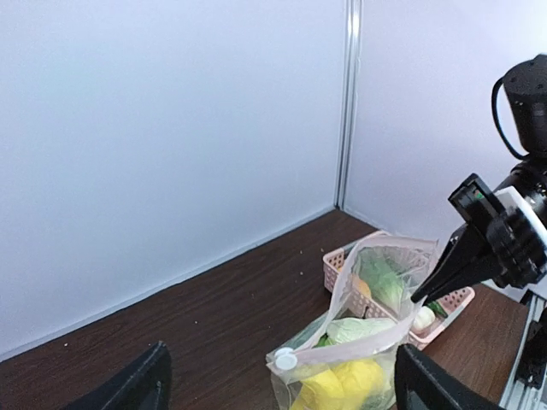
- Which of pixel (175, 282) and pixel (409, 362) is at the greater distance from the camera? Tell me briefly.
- Probably pixel (175, 282).
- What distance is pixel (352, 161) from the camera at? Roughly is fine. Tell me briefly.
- Depth: 0.94 meters.
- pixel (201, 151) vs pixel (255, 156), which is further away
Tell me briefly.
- Pixel (255, 156), by depth.
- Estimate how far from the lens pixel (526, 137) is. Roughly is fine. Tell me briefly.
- I'd estimate 0.16 meters.
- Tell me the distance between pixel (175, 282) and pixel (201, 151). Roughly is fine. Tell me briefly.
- Around 0.32 meters, point to point.
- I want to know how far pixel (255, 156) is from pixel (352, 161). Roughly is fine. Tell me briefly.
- That's roughly 0.38 meters.
